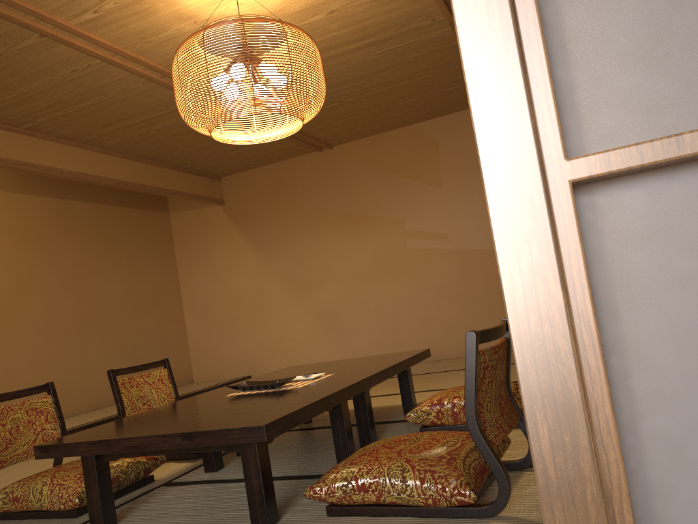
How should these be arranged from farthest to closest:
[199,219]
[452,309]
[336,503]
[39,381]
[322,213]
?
1. [199,219]
2. [322,213]
3. [452,309]
4. [39,381]
5. [336,503]

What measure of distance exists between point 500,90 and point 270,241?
6.90m

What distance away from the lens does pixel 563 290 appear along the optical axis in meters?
0.25

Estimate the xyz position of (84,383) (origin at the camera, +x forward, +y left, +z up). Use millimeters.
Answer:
(5968, 2608, -1082)

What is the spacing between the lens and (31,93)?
4.20 m

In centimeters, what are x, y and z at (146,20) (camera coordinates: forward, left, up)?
(350, 117, 146)

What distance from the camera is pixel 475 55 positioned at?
0.26 meters

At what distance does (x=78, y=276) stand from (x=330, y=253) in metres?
2.63

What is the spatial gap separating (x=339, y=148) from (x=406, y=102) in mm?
1262

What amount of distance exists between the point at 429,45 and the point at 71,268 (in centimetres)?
407

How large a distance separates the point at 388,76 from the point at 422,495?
12.7ft

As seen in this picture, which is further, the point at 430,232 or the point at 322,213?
the point at 322,213

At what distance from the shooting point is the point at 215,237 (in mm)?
7372

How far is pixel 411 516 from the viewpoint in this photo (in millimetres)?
1868

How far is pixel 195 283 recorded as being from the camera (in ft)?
24.6

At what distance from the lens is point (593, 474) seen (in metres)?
0.24

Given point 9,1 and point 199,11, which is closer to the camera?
point 9,1

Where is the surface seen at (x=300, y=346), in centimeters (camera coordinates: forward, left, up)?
(694, 56, -84)

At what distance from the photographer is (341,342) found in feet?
22.1

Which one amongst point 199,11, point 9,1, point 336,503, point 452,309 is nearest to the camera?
point 336,503

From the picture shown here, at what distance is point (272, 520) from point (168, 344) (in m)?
5.53

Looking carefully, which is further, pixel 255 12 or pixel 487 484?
pixel 255 12

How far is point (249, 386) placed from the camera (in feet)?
9.47
